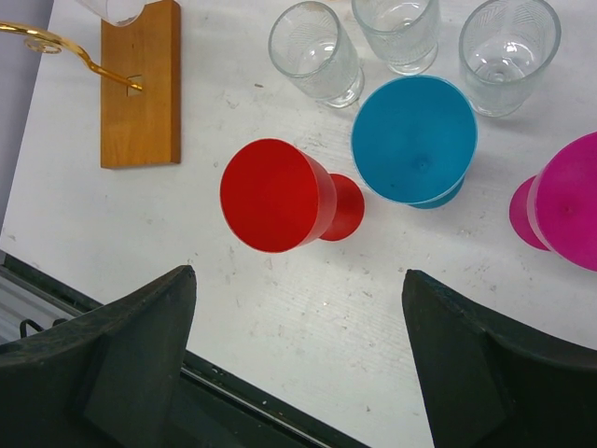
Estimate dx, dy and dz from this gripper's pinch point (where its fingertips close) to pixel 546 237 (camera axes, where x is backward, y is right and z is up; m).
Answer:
(-0.084, 0.146, 0.010)

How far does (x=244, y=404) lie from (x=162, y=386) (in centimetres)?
42.3

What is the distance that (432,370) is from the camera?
0.374 ft

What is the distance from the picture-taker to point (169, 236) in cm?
53.9

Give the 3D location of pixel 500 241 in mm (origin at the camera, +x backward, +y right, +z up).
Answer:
(-391, 198, -17)

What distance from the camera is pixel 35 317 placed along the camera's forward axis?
2.055ft

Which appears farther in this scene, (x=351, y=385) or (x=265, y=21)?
(x=265, y=21)

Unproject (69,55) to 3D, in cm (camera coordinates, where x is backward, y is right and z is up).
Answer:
(-61.1, -34.6, 25.5)

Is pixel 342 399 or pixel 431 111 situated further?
pixel 342 399

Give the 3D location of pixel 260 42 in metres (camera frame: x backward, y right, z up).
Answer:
(-0.492, -0.046, 0.221)

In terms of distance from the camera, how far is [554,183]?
0.23 m

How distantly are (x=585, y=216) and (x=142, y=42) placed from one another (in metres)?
0.54

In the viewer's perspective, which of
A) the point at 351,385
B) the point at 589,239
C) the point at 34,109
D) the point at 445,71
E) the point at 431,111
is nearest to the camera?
the point at 589,239

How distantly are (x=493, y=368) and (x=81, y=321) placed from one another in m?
0.09

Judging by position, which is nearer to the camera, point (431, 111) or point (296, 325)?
point (431, 111)

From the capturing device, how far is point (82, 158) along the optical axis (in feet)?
1.97

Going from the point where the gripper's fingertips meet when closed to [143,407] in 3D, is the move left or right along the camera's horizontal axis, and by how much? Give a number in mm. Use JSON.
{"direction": "left", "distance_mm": 39}

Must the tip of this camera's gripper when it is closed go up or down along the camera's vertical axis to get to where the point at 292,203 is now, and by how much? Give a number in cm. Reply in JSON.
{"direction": "up", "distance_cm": 3.3}

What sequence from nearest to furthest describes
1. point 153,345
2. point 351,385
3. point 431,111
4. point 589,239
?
point 153,345
point 589,239
point 431,111
point 351,385

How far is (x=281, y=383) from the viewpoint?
0.48 metres

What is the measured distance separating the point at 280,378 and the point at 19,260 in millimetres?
489

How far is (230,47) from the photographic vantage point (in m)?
0.51

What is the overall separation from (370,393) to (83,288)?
1.423 feet

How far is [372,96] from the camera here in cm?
27.3

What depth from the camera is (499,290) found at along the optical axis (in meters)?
0.39

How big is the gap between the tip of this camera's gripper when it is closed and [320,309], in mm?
320

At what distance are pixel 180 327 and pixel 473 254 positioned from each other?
1.127 ft
